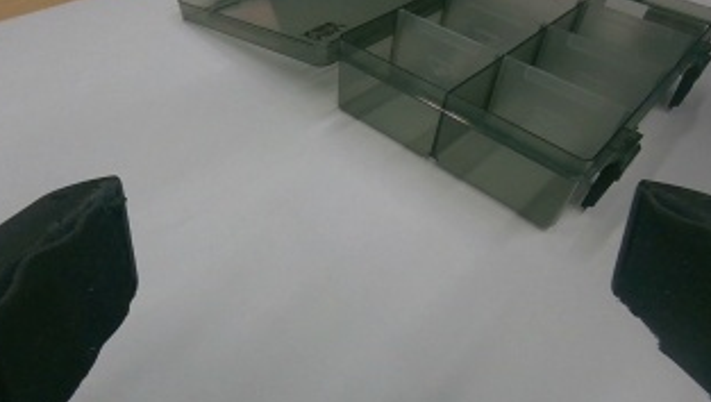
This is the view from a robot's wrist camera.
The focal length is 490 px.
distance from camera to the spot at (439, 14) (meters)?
About 0.299 meters
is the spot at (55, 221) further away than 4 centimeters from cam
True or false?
True
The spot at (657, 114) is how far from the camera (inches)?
About 11.5 inches
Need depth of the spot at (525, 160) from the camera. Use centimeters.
About 20.4 centimeters
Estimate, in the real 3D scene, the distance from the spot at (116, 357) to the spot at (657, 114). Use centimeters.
About 30.5 centimeters
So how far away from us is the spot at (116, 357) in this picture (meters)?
About 0.158 meters
